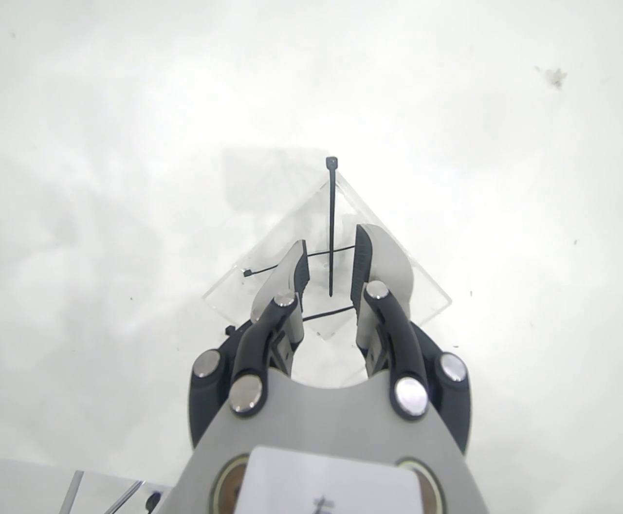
Input: Let me know the depth of the point at (x=437, y=226). Measure in inches. A rough figure will do. Answer in JSON.
Output: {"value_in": 6}
Input: What's the depth to the point at (x=126, y=417), in inches? A rough figure will do. Answer in JSON.
Output: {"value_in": 7}
Input: How far does the point at (x=510, y=321) sit from the point at (x=121, y=236), in inches? A rough figure will do. Answer in JSON.
Output: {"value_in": 11}
Input: How far does the point at (x=126, y=417) sit from the point at (x=479, y=322), in inches? A rough figure will do. Answer in JSON.
Output: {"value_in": 11}
Input: Can you estimate how far the point at (x=429, y=166) is from the point at (x=585, y=389), in inches? A rough figure will do. Answer in JSON.
Output: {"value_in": 10}
